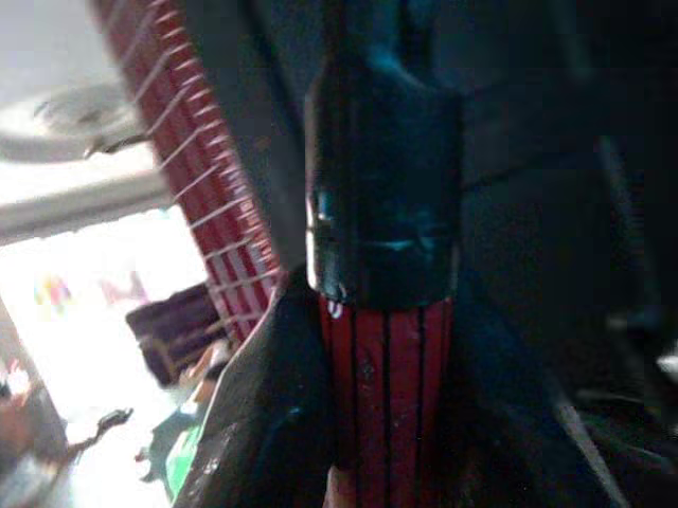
What's the range from the camera to the point at [351, 283]? Spell it out.
Answer:
Two inches.
Does the red handle @ [384, 401] fall at a range of less than 2 inches from the camera? (yes/no)
Answer:
No.
How far away from the viewer does the point at [342, 481] sit? Spell it out.
Answer:
Three inches.
Distance of the point at [421, 372] relative to the point at [342, 481]? Spell it out.
Answer:
One inch.
